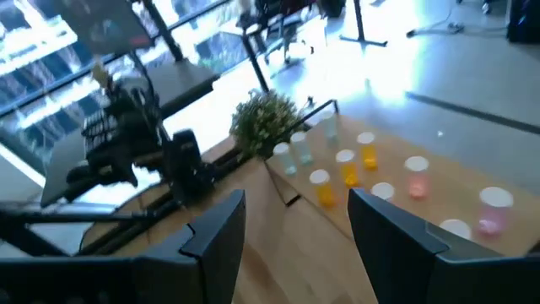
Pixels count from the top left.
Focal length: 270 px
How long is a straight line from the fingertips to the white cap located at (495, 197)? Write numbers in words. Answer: twenty-eight centimetres
